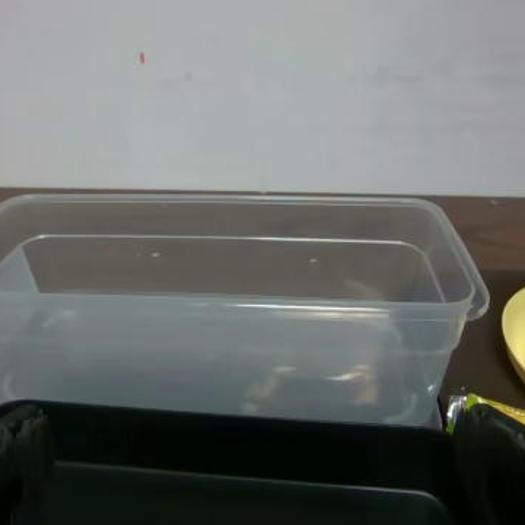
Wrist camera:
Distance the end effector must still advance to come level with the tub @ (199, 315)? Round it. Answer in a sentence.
Looking down the gripper's axis, the fingertips are behind the tub @ (199, 315) by 13 cm.

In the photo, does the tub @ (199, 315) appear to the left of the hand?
Yes.

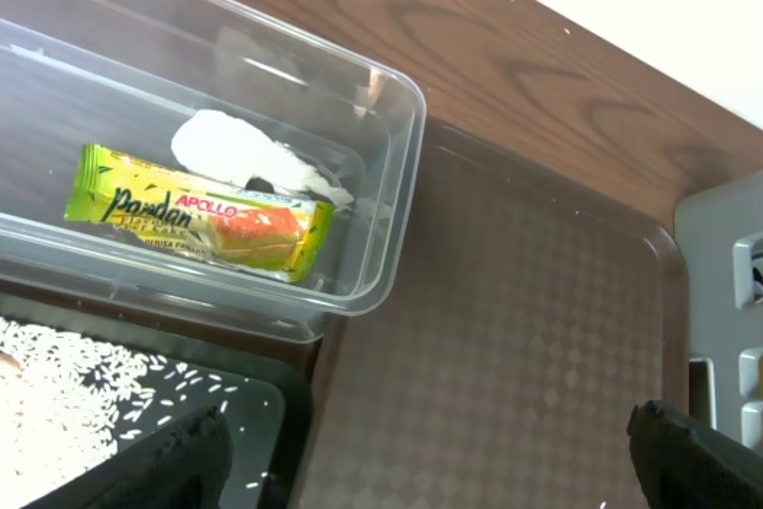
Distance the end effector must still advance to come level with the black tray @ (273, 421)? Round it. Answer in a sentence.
Looking down the gripper's axis, the fingertips are behind the black tray @ (273, 421) by 13 cm.

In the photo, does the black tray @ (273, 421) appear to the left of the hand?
Yes.

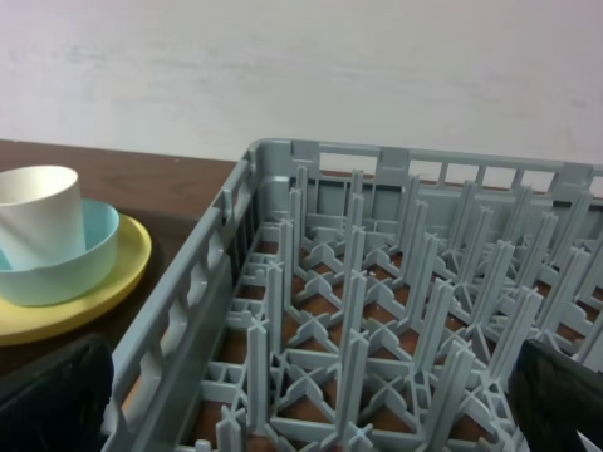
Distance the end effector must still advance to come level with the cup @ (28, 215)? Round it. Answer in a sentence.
Looking down the gripper's axis, the fingertips are behind the cup @ (28, 215) by 21 cm.

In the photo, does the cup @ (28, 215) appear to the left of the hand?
Yes.

